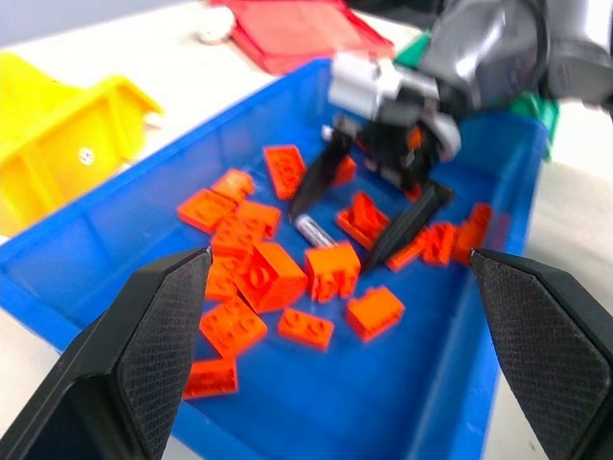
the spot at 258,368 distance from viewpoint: 21.0 cm
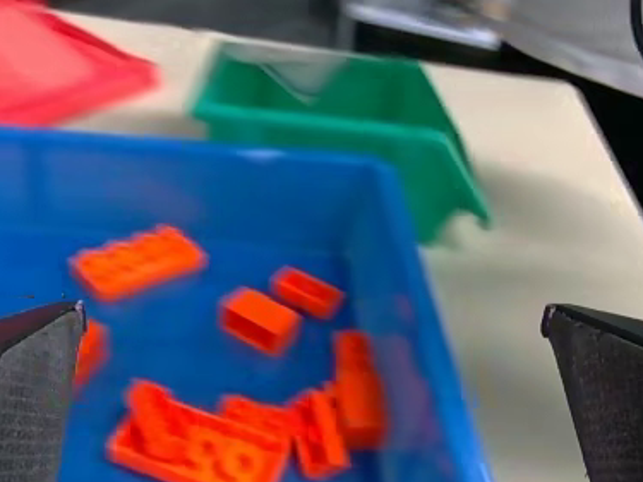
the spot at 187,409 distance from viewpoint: 24.9 cm
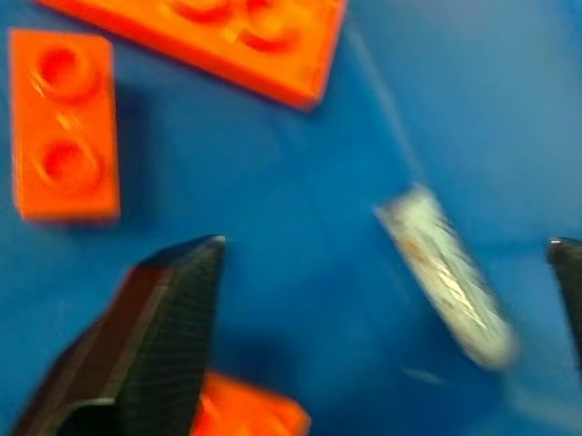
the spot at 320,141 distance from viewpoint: 13.1 cm
